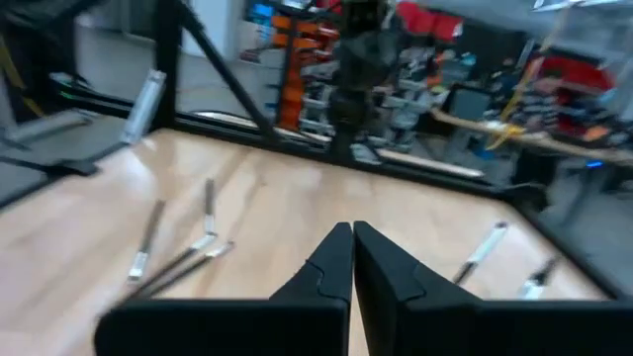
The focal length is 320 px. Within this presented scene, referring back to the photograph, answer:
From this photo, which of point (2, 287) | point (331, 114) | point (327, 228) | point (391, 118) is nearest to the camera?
point (2, 287)

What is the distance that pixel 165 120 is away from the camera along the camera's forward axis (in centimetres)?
62.2

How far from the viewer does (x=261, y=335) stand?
0.116ft

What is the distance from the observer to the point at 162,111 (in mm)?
613

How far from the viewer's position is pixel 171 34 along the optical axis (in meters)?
0.564

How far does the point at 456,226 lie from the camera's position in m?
0.516

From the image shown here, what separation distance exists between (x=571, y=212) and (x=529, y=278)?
276.3 cm

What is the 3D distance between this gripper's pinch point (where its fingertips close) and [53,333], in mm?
250

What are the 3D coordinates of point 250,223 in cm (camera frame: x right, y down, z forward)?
(-8.4, 5.6, 40.2)

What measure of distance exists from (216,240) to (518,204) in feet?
1.931

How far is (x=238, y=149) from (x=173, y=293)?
36.6 cm

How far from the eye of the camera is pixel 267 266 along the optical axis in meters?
0.339

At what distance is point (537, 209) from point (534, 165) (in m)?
2.227

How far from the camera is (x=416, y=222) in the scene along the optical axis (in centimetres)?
50.0

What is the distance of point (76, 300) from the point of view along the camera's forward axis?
0.836ft

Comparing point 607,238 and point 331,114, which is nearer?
point 331,114

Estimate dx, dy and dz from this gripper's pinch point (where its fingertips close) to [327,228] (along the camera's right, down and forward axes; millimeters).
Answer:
(3, 49, 322)

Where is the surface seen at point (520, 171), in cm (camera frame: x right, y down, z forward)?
(161.3, -5.9, 253.3)

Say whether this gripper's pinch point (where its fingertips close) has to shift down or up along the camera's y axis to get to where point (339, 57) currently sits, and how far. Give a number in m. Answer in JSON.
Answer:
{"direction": "up", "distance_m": 0.166}

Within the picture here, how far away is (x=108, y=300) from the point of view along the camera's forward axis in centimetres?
26.1

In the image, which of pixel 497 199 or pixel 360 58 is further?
pixel 497 199

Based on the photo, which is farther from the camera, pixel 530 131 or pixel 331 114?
pixel 530 131

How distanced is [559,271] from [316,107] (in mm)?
1832

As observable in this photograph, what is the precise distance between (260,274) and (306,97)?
2.033m

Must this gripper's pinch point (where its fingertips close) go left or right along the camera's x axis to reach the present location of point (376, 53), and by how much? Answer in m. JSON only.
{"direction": "right", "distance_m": 0.058}

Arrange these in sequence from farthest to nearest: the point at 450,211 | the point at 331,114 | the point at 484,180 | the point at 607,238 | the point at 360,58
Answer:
the point at 607,238, the point at 484,180, the point at 331,114, the point at 450,211, the point at 360,58

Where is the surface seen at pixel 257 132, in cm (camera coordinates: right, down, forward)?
(-12.5, -9.8, 66.7)
